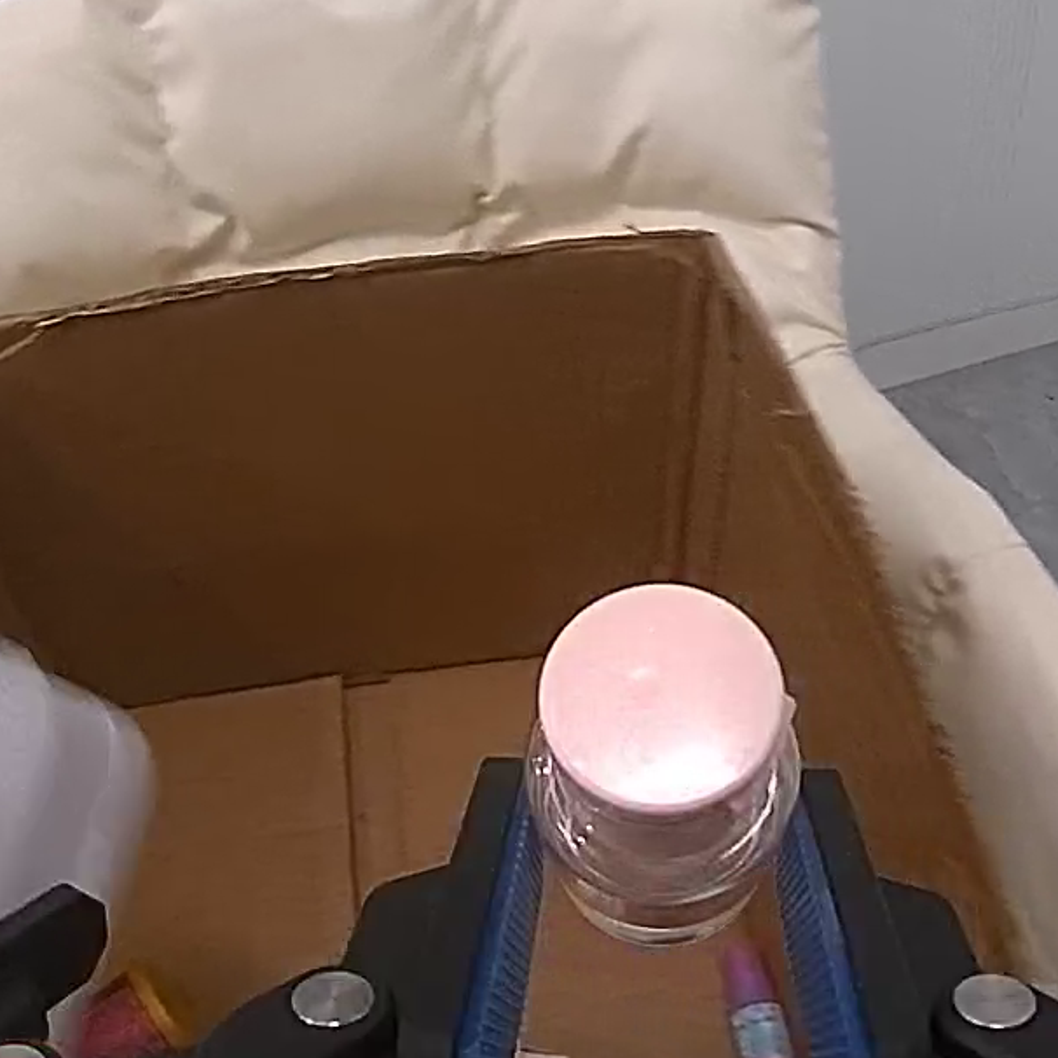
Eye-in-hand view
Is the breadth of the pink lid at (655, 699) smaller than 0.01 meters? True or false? False.
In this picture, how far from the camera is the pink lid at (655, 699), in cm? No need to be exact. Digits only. 9
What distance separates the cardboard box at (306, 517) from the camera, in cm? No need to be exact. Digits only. 41
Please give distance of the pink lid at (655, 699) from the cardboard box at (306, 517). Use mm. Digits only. 342
